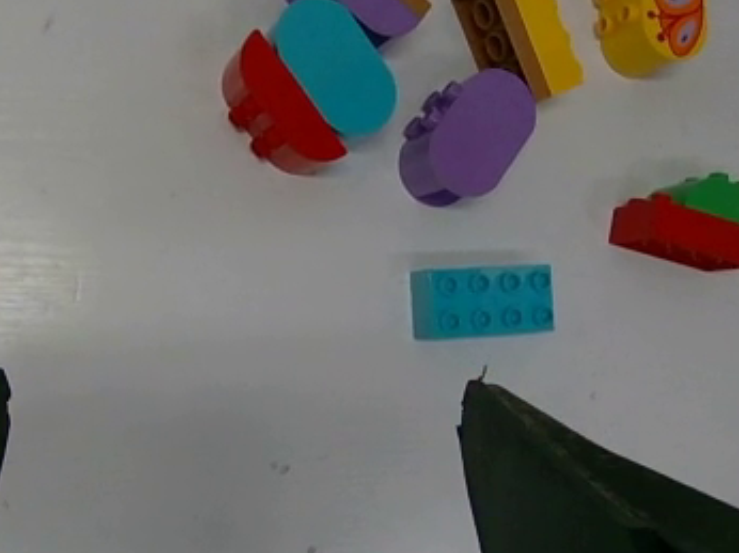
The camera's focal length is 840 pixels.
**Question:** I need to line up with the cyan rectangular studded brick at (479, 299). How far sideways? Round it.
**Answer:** I'd say 10 cm to the right.

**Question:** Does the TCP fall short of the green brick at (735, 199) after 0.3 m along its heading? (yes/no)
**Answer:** No.

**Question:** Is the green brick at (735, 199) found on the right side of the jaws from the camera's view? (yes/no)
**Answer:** Yes.

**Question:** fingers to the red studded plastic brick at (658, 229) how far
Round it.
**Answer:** Around 31 cm, I'd say.

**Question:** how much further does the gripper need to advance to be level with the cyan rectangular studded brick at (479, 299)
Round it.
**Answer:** 16 cm or so.

